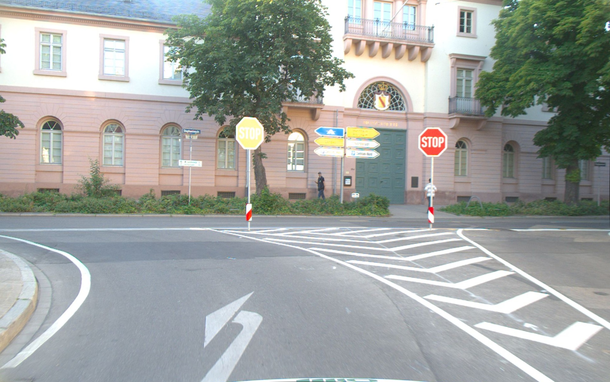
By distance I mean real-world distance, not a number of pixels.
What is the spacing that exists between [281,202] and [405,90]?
1278cm

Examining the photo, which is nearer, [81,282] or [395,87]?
[81,282]

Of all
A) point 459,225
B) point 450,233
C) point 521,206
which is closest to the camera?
point 450,233

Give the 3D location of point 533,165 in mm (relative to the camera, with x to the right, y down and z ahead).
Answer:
(15198, -1476, 34926)

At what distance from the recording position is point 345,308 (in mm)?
6219

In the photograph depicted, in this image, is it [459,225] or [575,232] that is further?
[459,225]

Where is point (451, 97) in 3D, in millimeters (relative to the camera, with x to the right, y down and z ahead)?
(8967, -5405, 32374)

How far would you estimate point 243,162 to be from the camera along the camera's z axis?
96.9ft

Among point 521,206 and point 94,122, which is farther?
point 521,206

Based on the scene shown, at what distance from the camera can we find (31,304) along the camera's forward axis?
5.82 m

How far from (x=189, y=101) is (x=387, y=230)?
55.0ft

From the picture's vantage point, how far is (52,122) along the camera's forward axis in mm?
31144

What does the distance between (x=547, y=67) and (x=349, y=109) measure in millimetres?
10960

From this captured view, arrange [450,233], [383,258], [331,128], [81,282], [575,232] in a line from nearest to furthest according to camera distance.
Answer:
[81,282] → [383,258] → [450,233] → [575,232] → [331,128]

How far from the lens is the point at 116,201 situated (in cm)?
2239

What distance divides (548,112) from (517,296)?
3195cm

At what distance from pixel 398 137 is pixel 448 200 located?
492 centimetres

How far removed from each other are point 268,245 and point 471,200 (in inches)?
740

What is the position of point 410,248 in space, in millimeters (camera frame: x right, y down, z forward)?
(2309, 1318, 11826)

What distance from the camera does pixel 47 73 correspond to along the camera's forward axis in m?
26.6

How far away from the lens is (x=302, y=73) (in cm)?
2341

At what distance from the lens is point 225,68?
855 inches

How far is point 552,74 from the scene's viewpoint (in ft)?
83.1
